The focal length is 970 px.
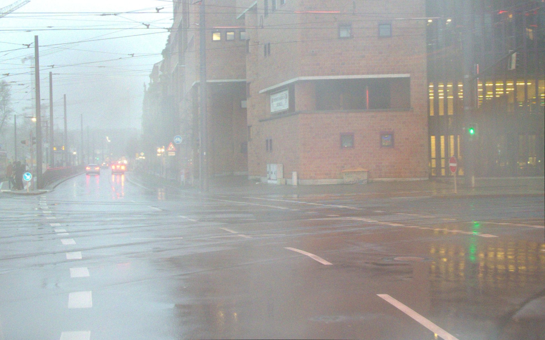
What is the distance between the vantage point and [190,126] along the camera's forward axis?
71695 millimetres

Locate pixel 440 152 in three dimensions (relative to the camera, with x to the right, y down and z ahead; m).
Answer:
(10.33, -0.85, 59.24)

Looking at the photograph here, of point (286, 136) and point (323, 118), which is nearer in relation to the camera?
point (323, 118)

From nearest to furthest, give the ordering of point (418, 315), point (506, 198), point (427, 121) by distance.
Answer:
point (418, 315) → point (506, 198) → point (427, 121)

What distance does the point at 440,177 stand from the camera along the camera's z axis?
58782 millimetres

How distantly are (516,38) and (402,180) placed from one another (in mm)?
10545

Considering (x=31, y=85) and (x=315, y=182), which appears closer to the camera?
(x=31, y=85)

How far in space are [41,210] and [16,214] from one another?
129 cm

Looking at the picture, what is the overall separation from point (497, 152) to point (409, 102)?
659 centimetres

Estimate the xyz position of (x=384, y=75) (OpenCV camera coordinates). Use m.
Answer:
(6.84, -5.48, 58.58)

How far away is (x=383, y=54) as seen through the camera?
2308 inches

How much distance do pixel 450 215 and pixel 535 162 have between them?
106ft

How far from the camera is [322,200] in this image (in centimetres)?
5907

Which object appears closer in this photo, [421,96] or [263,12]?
[421,96]

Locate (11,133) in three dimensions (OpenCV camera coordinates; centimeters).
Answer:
(-1322, -171, 4962)

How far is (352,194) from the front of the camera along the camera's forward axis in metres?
59.1

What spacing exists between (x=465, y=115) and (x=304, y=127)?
9757mm

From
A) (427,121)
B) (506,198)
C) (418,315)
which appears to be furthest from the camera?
(427,121)

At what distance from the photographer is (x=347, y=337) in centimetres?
825

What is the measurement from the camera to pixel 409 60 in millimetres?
58486

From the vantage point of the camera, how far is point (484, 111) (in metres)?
57.2

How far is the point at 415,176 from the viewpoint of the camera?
58.5m

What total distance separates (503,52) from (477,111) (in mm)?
7825
